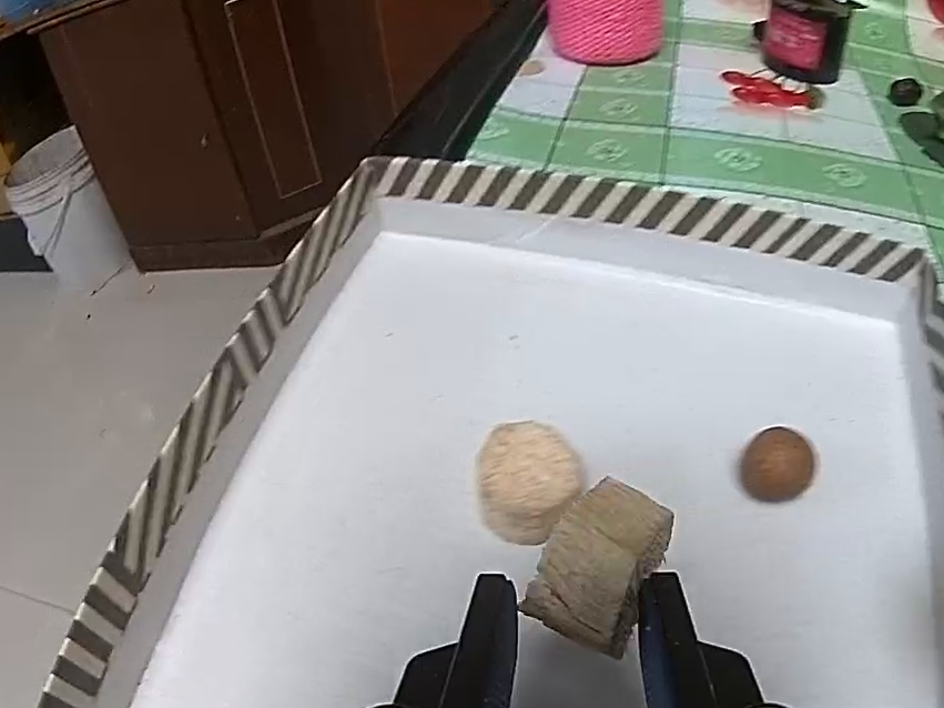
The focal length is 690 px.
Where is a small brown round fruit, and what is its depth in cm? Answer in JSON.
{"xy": [777, 468], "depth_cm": 19.0}
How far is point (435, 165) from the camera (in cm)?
24.5
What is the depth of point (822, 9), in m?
0.36
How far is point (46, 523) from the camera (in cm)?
103.2
